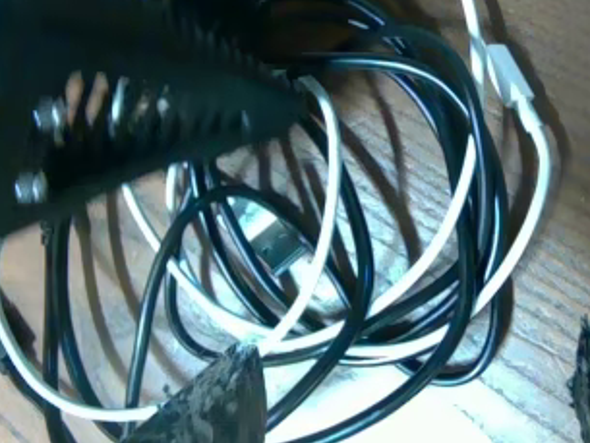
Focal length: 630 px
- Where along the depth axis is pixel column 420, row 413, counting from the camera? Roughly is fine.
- Roughly 7 inches.
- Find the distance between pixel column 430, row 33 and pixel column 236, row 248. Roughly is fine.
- Roughly 3 inches.
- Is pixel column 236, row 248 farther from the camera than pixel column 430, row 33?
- Yes.
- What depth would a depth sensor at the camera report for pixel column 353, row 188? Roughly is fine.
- Roughly 7 inches.
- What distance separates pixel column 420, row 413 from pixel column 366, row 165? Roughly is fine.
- Roughly 3 inches.
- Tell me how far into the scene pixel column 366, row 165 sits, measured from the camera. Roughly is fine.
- Roughly 7 inches.
